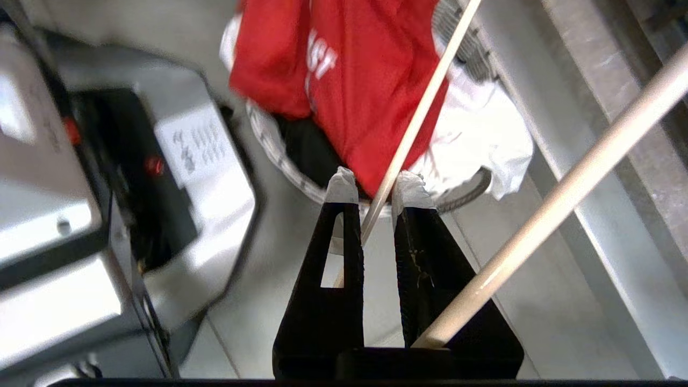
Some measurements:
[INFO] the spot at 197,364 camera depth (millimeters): 719
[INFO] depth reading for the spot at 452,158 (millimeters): 453
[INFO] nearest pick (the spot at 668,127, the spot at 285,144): spot at 285,144
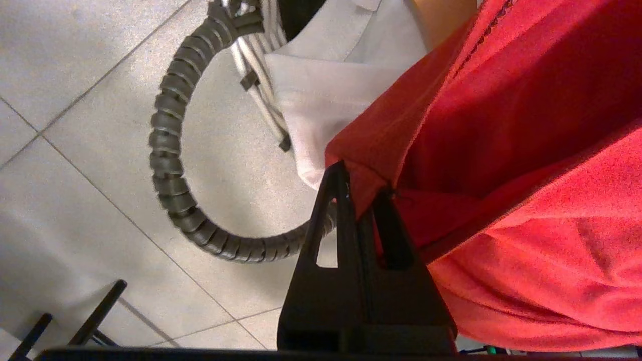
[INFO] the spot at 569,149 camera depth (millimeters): 129
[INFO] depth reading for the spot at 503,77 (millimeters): 134
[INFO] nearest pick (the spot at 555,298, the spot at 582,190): spot at 582,190
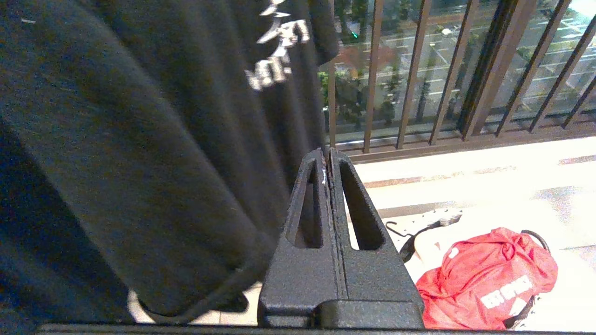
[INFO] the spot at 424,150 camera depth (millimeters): 1130
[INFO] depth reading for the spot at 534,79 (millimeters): 1015
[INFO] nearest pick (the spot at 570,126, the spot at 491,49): spot at 491,49
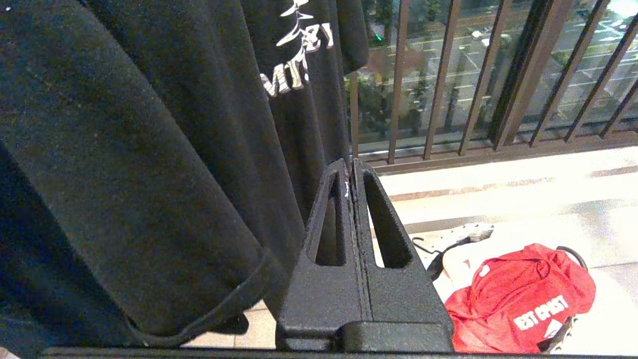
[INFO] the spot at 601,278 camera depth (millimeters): 1109
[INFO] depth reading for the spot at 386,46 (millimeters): 866
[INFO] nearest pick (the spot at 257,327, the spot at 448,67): spot at 448,67
